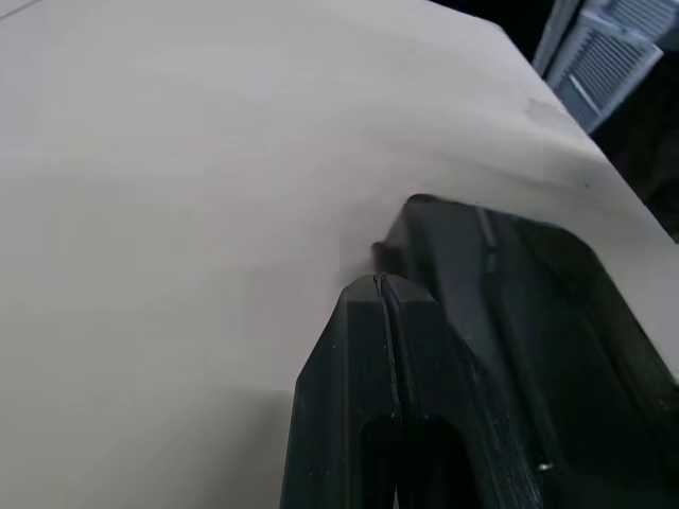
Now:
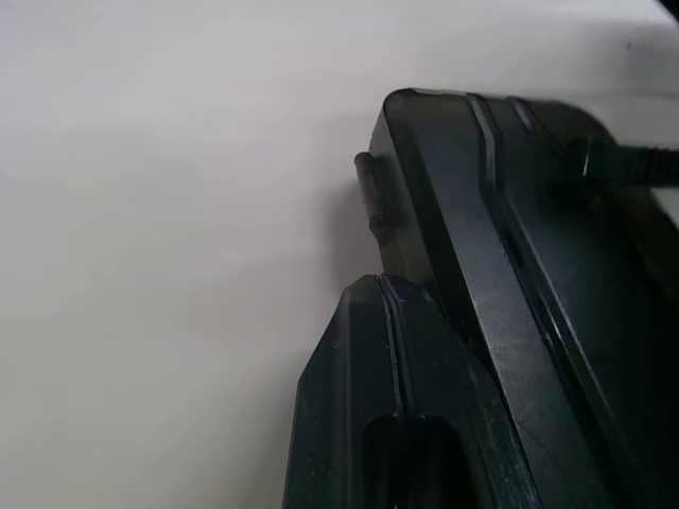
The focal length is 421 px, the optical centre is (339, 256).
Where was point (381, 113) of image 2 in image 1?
[402, 210]
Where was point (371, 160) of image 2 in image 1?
[386, 249]
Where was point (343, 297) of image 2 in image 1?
on the gripper
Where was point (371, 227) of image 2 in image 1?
hidden
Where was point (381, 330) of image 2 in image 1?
on the gripper
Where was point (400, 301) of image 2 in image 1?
on the gripper
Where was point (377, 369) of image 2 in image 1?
on the gripper
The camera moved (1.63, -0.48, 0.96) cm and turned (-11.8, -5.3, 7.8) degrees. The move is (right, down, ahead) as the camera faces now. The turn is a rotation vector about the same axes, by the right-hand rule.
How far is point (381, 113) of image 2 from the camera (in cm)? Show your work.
In image 1: (402, 210)
Lens distortion: small
With the camera's turn undone = (402, 210) rotated by (11.8, 5.3, -7.8) degrees = (433, 106)
Shift in x = 433 - 381 = 52 px
Pixels from centre = 433 - 339 = 94 px
Depth = (focal length · move right - pixels from centre · move ahead) / shift = (421 · 1.63 - 94 · 0.96) / 52 = (686.23 - 90.24) / 52 = 595.99 / 52 = 11.5 cm
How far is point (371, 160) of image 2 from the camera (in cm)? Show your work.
In image 1: (386, 249)
Lens distortion: small
With the camera's turn undone = (386, 249) rotated by (11.8, 5.3, -7.8) degrees = (420, 151)
Shift in x = 420 - 371 = 49 px
Pixels from centre = 420 - 339 = 81 px
Depth = (focal length · move right - pixels from centre · move ahead) / shift = (421 · 1.63 - 81 · 0.96) / 49 = (686.23 - 77.76) / 49 = 608.47 / 49 = 12.4 cm
